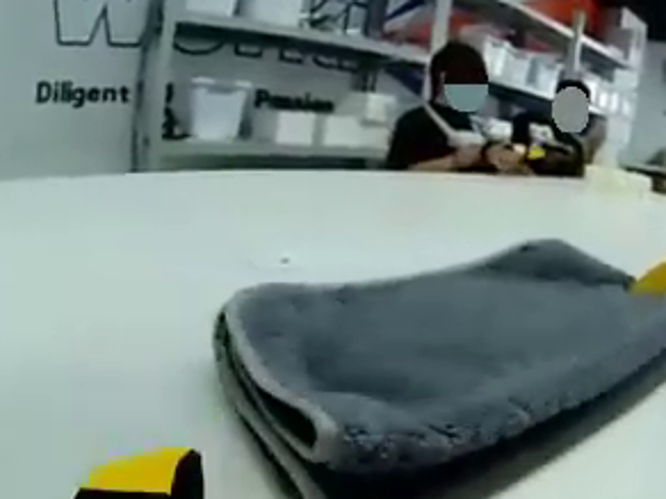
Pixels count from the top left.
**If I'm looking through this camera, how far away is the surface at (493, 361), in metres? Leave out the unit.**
0.25

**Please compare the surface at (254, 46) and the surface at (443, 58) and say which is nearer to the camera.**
surface at (443, 58)

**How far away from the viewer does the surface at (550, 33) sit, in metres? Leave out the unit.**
3.38

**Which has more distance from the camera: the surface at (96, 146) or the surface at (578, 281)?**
surface at (96, 146)

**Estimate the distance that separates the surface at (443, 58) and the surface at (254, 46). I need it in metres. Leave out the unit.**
1.32

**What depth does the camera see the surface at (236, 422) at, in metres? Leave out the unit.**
0.24

